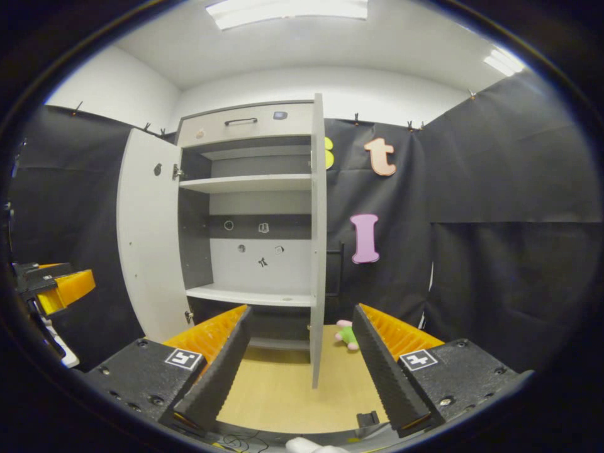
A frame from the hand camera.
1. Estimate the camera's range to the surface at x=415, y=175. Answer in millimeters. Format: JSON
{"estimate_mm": 1138}
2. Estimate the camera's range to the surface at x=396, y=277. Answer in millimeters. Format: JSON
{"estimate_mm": 1152}
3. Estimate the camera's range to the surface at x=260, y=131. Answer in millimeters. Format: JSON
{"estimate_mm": 602}
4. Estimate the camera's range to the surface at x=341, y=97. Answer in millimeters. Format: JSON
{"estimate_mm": 1196}
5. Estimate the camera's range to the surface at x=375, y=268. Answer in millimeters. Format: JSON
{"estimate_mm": 1159}
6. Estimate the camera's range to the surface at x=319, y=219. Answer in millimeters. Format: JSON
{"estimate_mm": 349}
